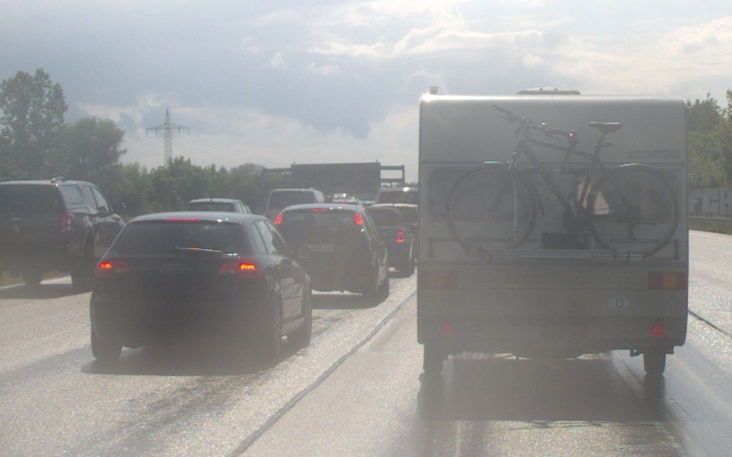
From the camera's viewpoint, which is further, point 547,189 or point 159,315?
point 159,315

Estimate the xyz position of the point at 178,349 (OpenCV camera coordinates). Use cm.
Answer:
(-169, 109, 1835)

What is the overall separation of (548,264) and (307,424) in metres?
2.57

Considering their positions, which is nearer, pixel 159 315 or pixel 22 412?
pixel 22 412

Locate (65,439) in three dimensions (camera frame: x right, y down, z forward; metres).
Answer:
(-1.91, 1.33, 13.04)

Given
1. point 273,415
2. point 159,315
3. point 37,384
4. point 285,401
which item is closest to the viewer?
point 273,415

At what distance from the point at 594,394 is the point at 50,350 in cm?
653

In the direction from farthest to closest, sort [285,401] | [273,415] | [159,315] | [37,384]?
1. [159,315]
2. [37,384]
3. [285,401]
4. [273,415]

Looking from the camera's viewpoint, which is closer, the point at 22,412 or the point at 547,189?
the point at 22,412

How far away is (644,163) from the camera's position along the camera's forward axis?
15.9 meters

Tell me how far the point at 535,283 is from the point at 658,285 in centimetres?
95

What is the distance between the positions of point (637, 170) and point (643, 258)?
79 cm

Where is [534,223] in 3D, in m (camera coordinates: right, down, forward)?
(1.31, -0.04, 15.75)

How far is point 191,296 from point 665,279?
4590mm

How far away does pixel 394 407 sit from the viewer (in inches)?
592

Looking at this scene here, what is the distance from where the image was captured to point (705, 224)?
15.7 m

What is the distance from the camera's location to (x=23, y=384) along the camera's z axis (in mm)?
16691

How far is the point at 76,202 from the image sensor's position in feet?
107

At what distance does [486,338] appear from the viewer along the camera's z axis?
15.9 m

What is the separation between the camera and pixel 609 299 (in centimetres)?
1571

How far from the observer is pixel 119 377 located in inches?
690

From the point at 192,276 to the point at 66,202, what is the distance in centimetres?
1482

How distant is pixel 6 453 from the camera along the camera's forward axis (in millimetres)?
12270
